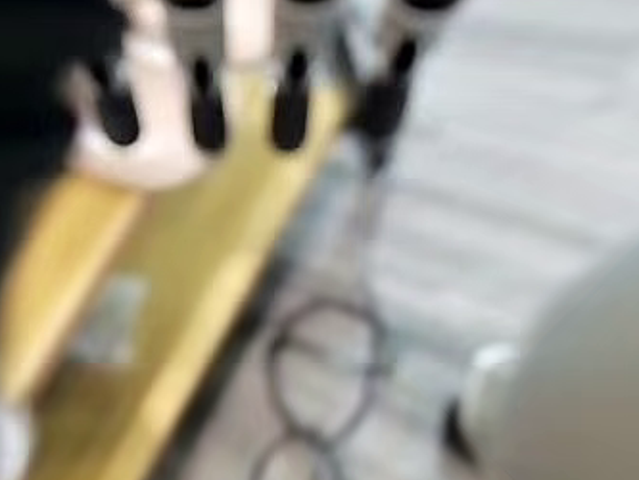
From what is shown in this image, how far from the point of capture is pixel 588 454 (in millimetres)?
108

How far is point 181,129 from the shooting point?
326 millimetres

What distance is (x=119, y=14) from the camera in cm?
6.0

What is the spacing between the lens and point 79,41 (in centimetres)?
5.8

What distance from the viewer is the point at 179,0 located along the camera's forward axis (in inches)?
4.21

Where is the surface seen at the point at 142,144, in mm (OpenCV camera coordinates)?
(-102, -55, 327)

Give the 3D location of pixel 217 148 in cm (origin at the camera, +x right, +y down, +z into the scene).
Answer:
(-2.9, -2.6, 16.1)

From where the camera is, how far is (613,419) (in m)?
0.105

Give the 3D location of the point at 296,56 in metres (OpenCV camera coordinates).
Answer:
(-0.005, -0.041, 0.128)

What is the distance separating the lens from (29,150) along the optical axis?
0.216 ft

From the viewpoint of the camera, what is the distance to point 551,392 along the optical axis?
0.114 metres

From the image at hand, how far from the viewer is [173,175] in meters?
0.325
